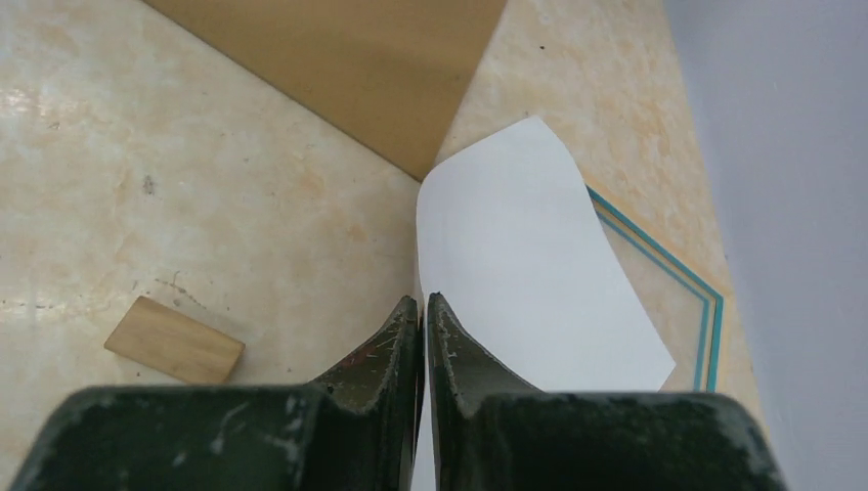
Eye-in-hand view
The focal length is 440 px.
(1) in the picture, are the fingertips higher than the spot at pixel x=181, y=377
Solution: Yes.
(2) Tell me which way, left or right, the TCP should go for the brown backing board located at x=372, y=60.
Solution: Left, no doubt.
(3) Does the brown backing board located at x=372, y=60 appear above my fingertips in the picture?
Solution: Yes.
